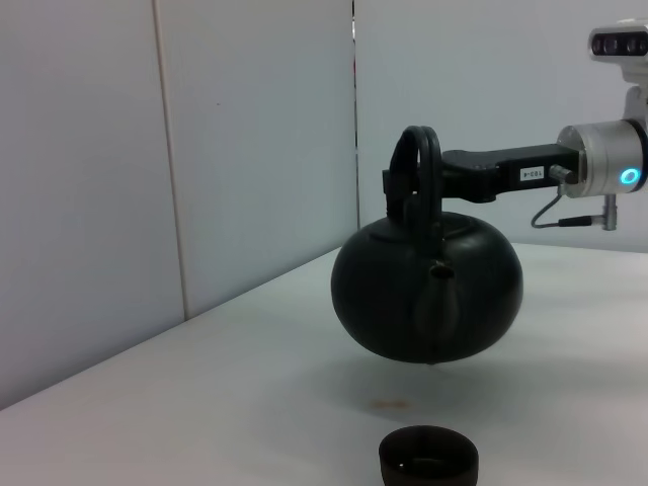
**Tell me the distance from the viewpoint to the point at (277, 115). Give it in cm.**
74

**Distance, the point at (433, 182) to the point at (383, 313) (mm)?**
83

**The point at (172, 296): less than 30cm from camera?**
No

